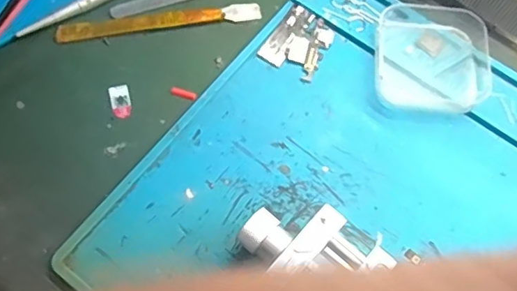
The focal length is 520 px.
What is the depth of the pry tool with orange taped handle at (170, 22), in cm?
31.1
